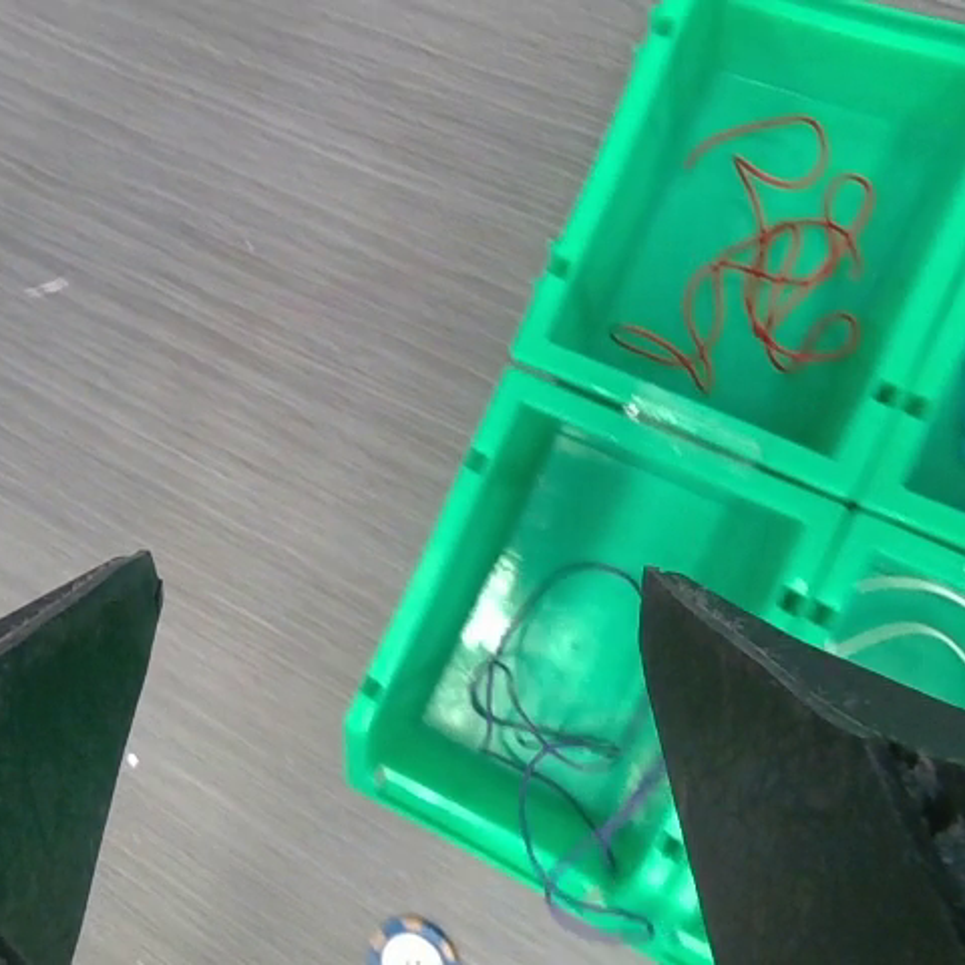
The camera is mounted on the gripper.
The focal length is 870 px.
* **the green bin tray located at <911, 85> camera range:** 31.9 cm
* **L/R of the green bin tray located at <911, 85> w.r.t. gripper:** right
